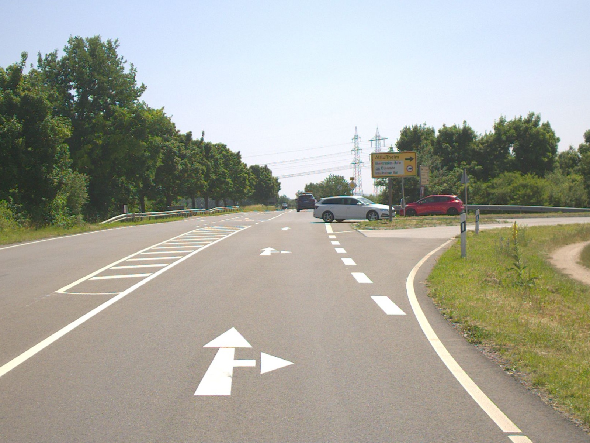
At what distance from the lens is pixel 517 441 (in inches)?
312

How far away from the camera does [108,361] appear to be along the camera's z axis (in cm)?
1142

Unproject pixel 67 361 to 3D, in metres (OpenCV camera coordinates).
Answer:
(-2.09, 1.27, 11.55)

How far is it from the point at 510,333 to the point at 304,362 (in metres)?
3.30

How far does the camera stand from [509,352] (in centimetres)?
1266

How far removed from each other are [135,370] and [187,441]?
320cm

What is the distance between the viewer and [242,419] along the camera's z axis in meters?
8.65

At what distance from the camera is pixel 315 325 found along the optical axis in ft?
49.9

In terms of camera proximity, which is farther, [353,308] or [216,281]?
[216,281]

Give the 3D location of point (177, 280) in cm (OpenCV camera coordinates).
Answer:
(-206, 103, 2204)

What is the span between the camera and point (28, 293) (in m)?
18.7

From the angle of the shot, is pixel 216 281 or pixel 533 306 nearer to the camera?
pixel 533 306

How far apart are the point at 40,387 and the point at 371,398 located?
2.60 meters

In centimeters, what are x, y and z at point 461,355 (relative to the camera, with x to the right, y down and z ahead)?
(161, 129, 1225)

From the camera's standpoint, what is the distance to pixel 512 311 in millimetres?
16963

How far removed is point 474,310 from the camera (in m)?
16.8

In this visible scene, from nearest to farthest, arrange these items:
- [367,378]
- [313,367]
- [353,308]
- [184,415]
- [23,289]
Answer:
[184,415], [367,378], [313,367], [353,308], [23,289]

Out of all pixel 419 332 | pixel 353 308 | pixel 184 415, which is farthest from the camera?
pixel 353 308

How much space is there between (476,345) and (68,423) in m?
5.64

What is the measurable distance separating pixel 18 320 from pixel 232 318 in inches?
102

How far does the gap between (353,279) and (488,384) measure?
12.6 m

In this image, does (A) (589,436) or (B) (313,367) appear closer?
(A) (589,436)

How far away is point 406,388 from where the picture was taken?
33.2ft
